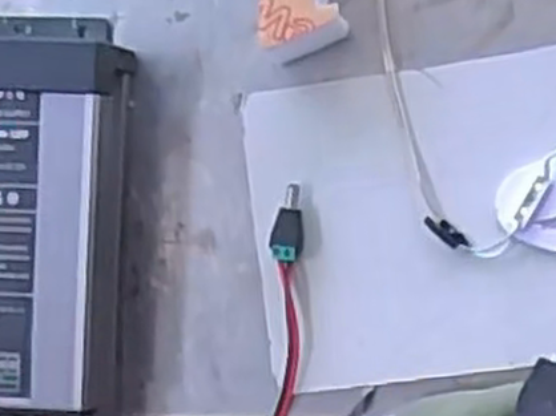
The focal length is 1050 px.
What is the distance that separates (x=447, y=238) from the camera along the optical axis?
46.3 cm

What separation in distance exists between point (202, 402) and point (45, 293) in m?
0.09

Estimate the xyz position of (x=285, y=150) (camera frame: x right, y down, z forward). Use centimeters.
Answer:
(0.3, -2.6, 48.2)

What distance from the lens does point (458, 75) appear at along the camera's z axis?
0.47 metres

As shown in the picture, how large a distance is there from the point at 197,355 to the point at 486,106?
0.578ft

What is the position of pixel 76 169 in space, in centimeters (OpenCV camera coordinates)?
(-8.6, -1.7, 45.9)

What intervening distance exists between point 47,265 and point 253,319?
0.10m

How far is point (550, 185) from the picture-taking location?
0.45m

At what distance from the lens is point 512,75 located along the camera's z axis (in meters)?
0.46

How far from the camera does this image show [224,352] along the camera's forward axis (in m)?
0.49

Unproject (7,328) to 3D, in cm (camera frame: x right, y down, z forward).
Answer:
(-11.7, 5.2, 47.0)

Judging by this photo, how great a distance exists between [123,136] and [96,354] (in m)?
0.10

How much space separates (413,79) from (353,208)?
0.07 m

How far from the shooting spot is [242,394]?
49.1cm

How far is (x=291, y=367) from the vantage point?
47.9 cm

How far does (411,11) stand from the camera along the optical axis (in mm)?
471

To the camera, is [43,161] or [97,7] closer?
[43,161]

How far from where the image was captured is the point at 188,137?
499mm

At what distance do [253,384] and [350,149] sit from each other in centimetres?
11.7
